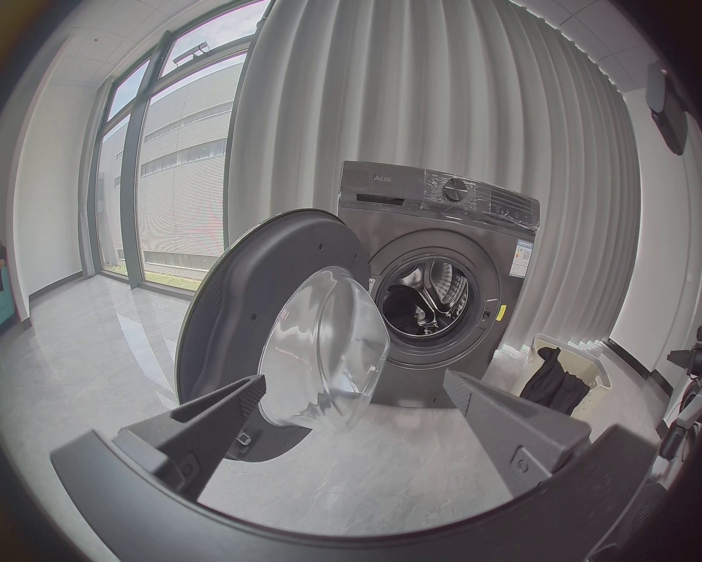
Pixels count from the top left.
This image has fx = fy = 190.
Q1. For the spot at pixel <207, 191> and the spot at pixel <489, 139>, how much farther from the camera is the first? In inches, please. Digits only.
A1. 16.9

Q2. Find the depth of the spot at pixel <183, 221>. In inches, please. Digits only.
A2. 45.9

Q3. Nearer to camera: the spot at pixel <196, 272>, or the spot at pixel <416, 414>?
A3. spot at pixel <416, 414>

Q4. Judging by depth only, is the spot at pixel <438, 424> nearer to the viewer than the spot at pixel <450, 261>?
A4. no

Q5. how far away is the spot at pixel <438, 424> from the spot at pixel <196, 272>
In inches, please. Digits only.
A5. 75.8

